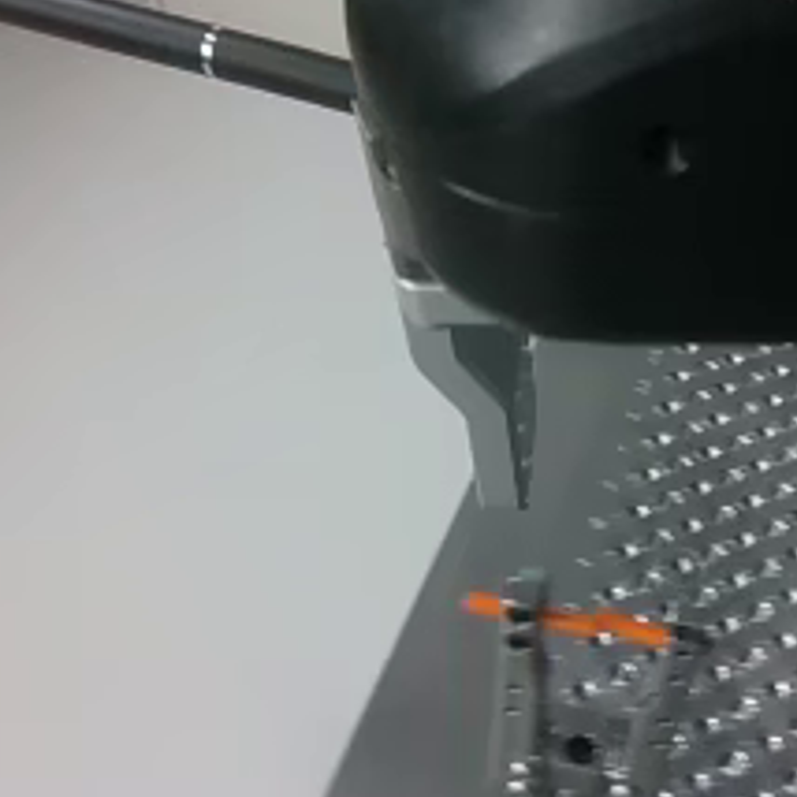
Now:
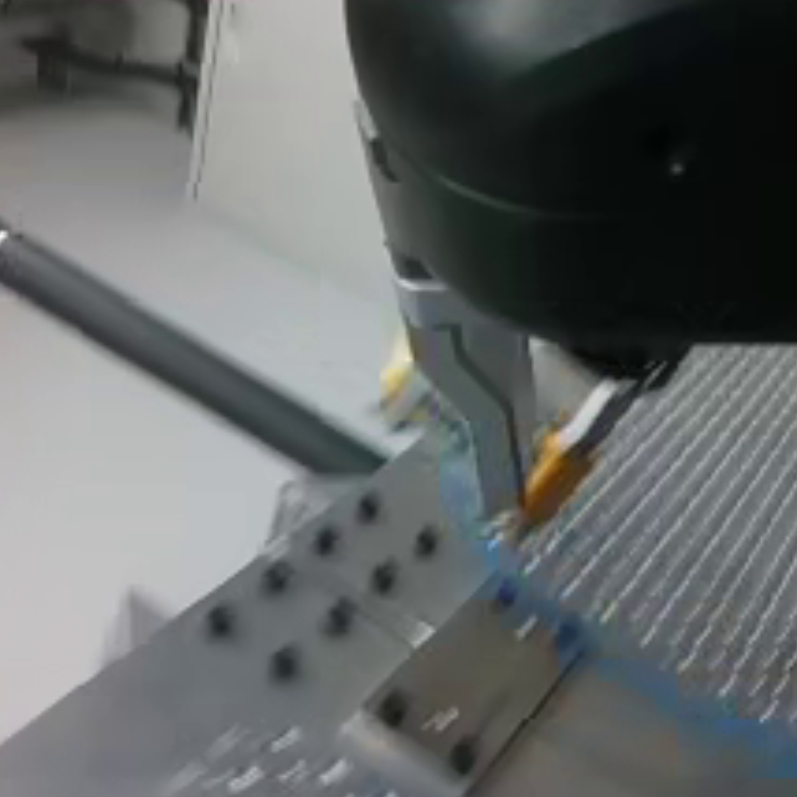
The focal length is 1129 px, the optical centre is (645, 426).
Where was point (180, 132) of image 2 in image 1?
out of view
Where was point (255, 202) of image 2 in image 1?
out of view
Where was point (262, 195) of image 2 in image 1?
out of view
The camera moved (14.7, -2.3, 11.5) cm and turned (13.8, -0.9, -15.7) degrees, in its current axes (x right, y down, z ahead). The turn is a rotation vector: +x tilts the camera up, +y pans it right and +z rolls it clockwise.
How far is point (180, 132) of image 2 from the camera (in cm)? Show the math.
Match in image 1: out of view, so can't triangulate
Estimated depth ≈ 215.3 cm
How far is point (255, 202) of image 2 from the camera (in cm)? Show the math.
Match in image 1: out of view, so can't triangulate
Estimated depth ≈ 189.4 cm
